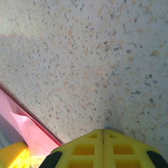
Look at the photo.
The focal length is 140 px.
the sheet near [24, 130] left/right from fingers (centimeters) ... 10.4 to the left
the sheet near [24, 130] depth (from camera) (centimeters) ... 17.9
